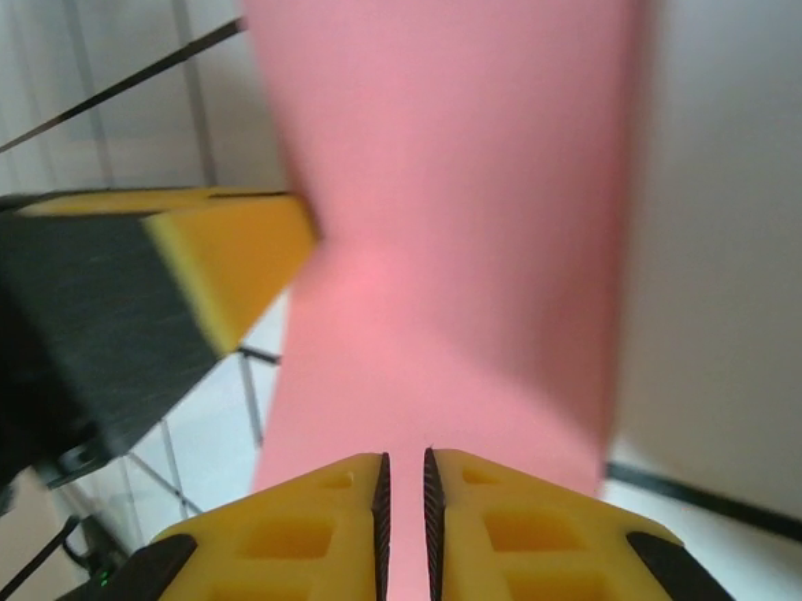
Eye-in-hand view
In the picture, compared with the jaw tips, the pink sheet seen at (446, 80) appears higher.
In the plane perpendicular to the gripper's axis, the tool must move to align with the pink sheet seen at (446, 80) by 0.3 inches to the right and 2.4 inches up.
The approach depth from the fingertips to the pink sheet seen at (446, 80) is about 1.6 inches.
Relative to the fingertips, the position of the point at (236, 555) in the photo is lower.
